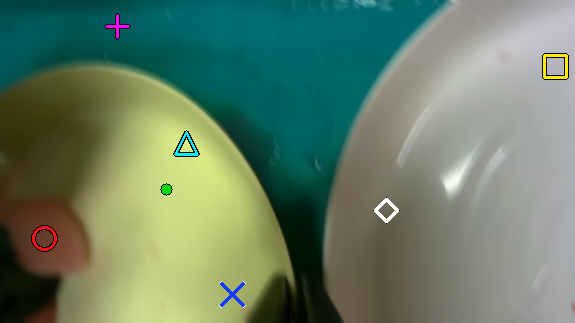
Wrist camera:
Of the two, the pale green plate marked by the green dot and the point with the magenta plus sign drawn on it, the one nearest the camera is the pale green plate marked by the green dot.
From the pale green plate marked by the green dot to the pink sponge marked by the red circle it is 52 millimeters.
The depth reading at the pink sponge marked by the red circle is 131 millimeters.
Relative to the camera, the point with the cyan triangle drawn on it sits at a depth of 125 millimeters.
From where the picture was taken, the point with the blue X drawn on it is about 114 millimeters away.
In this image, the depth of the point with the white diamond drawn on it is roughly 112 millimeters.
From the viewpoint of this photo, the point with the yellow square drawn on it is 104 millimeters away.
